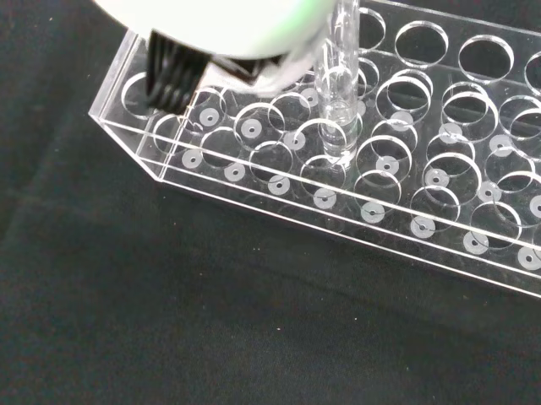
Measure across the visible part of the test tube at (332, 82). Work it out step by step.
Real size ~ 1.6 cm
Edges: (315, 82), (358, 82)
Apparent size = 358 - 315 = 43 px
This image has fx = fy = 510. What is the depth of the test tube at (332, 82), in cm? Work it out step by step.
Distance = focal length * real size / apparent size = 510 * 1.6 / 43 = 19.0 cm
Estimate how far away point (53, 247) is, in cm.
26.4
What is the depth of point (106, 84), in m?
0.205
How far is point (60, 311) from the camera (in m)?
0.254
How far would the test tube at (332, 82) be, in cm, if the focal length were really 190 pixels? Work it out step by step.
Distance = focal length * real size / apparent size = 190 * 1.6 / 43 = 7.1 cm
